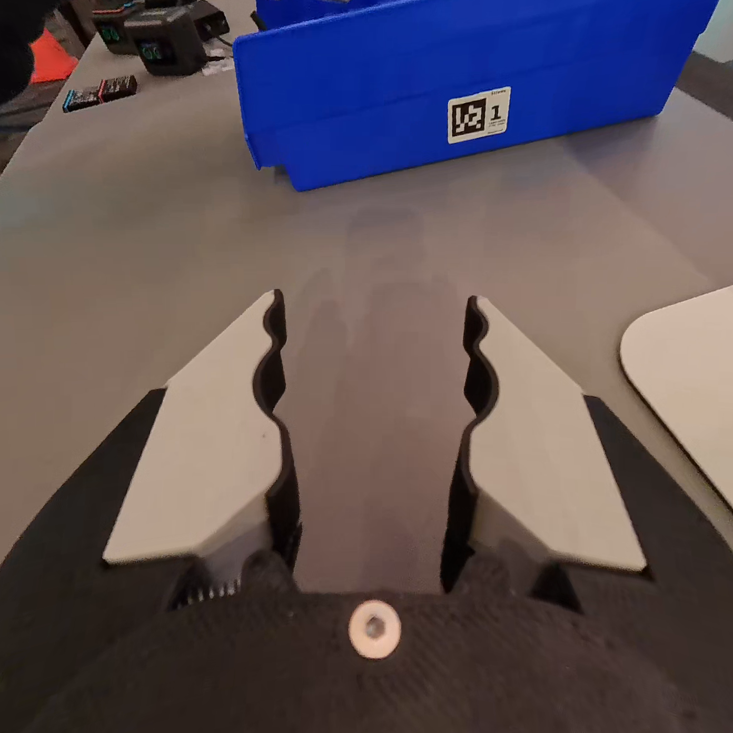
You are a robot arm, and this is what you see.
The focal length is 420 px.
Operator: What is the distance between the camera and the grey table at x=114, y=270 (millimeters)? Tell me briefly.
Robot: The z-distance from the camera to the grey table at x=114, y=270 is 291mm.
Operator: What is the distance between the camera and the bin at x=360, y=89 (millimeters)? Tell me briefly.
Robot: The z-distance from the camera to the bin at x=360, y=89 is 242mm.
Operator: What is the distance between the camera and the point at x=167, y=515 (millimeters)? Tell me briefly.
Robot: The z-distance from the camera to the point at x=167, y=515 is 68mm.
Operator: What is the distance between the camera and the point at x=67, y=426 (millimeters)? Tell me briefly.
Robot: The z-distance from the camera to the point at x=67, y=426 is 223mm.
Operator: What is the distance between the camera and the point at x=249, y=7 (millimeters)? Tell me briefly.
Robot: The z-distance from the camera to the point at x=249, y=7 is 631mm.
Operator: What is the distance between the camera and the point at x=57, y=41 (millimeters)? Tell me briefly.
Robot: The z-distance from the camera to the point at x=57, y=41 is 2572mm.
